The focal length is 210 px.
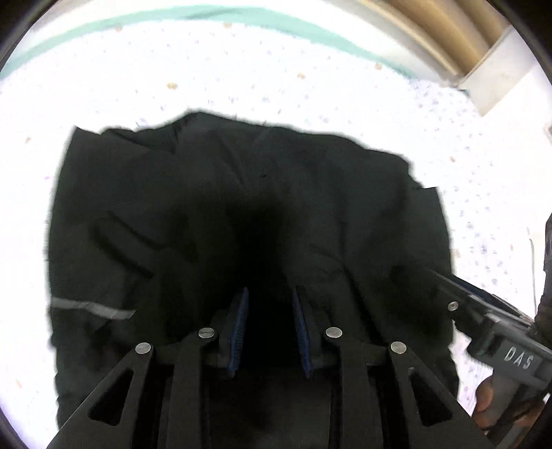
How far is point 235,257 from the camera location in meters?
0.164

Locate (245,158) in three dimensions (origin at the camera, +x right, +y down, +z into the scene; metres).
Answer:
(-0.027, -0.076, 0.201)

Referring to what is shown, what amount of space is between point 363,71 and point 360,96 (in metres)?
0.098

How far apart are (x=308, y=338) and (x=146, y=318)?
0.110 metres

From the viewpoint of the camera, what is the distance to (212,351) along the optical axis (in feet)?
0.235

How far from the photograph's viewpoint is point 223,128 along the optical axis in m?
0.208

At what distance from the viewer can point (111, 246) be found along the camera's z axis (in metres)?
0.132

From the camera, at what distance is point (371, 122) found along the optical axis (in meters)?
0.339

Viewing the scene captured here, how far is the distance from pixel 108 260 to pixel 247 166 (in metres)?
0.152

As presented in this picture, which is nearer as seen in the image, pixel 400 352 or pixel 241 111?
pixel 400 352

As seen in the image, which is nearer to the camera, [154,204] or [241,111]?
[154,204]

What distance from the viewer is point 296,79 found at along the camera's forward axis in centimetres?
31.1

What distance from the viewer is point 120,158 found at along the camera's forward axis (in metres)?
0.160

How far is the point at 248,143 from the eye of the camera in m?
0.210

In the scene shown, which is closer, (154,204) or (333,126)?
(154,204)

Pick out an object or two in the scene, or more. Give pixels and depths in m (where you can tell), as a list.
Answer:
- tan headboard [448, 35]
- large black jacket [214, 214]: 0.172 m
- white dotted bedspread [276, 79]: 0.300 m

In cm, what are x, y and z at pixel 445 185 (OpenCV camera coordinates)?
(38.2, -10.8, 34.1)

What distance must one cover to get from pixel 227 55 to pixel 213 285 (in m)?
0.393
